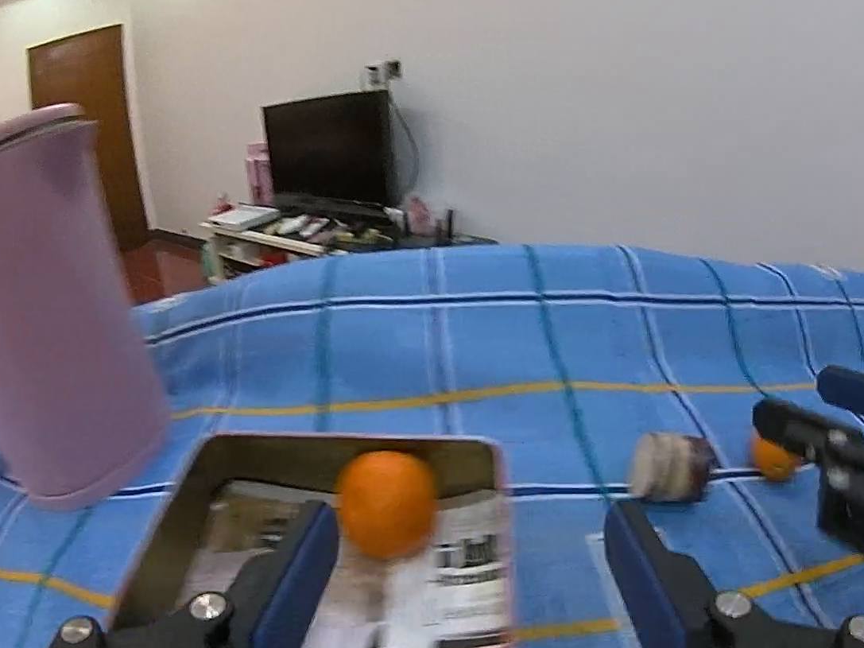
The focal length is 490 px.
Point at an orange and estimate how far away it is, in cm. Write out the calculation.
Location: (384, 487)
Edge pixels: (386, 451), (386, 559)
Size in pixels = 559 - 451 = 108 px
True size ≈ 4.7 cm
Depth = focal length * true size / size in pixels = 490 * 4.7 / 108 = 21.3 cm
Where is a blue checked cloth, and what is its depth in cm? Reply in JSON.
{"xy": [555, 355], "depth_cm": 32.2}
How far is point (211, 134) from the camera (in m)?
2.325
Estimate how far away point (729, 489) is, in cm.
24.0
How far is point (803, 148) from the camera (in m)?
0.915
